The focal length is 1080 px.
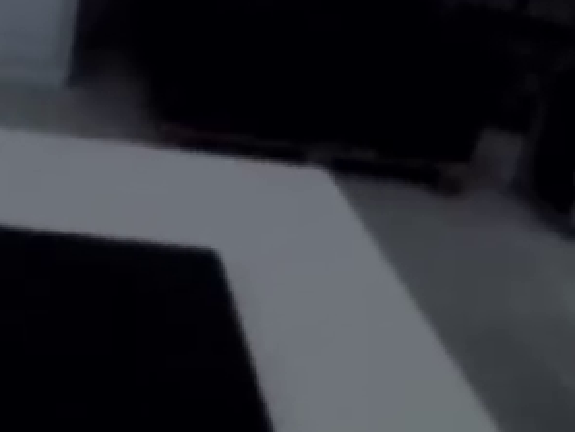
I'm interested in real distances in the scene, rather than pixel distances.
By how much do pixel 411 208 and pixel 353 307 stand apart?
246.4 cm

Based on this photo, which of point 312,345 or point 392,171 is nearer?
point 312,345

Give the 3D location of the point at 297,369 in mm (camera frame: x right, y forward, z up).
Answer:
(8, 800, -115)

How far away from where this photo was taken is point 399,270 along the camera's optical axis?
289.1 cm

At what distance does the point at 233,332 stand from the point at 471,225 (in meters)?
2.60

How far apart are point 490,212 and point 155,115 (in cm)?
114.2

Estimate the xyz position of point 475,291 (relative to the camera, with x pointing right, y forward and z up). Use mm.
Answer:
(512, 2861, -206)

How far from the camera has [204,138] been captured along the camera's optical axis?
3390 millimetres

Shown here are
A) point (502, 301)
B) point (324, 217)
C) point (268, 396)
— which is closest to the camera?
point (268, 396)

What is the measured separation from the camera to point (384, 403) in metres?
0.78

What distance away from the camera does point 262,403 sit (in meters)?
0.72

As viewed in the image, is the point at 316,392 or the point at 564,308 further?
the point at 564,308

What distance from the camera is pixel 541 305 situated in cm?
287.3

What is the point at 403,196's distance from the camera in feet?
11.27

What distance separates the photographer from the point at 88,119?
3.28 m

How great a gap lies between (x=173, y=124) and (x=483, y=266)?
1090mm

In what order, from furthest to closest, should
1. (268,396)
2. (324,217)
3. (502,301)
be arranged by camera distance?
(502,301) > (324,217) > (268,396)

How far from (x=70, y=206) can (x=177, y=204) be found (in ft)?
0.37

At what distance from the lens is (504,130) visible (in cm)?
447.1

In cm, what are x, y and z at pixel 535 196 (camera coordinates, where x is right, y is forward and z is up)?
(88.6, 371.8, 6.3)

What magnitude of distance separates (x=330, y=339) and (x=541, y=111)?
2.98 m

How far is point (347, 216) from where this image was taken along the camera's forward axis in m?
1.12
